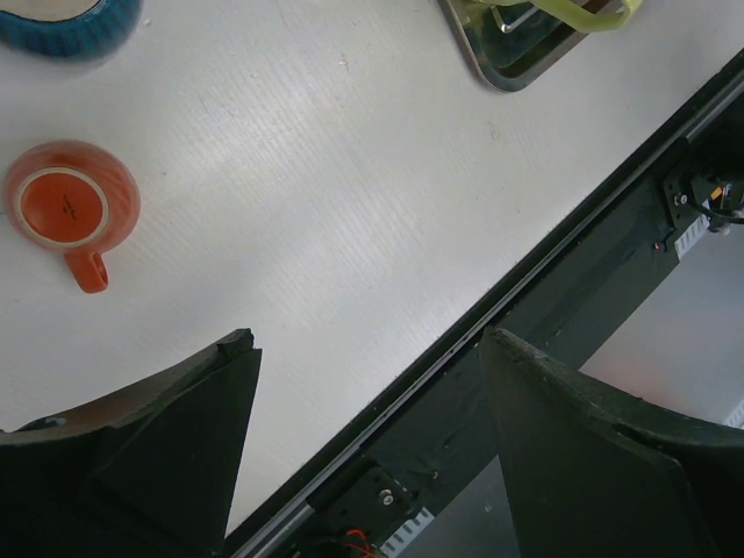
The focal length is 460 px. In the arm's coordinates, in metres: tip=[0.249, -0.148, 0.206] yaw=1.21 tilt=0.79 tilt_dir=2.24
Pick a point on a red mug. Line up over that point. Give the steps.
Red mug: pixel (71, 194)
Going straight down, the gripper lands at: (248, 254)
Offset right in the picture ≈ -0.093 m
Offset up in the picture ≈ 0.044 m
Picture right, in the arm's axes = (cos(yaw), sin(yaw)) = (cos(1.21), sin(1.21)) = (0.353, 0.936)
Picture up, in the arm's axes = (-sin(yaw), cos(yaw)) = (-0.936, 0.353)
Move = offset right × picture right + offset up × picture up = -0.093 × (0.353, 0.936) + 0.044 × (-0.936, 0.353) = (-0.074, -0.072) m
Goal = tip + move = (0.249, -0.148) + (-0.074, -0.072) = (0.175, -0.220) m
Length of the move = √((-0.074)² + (-0.072)²) = 0.103 m
Already lined up (within 0.02 m)? 0.103 ≥ 0.02, so no
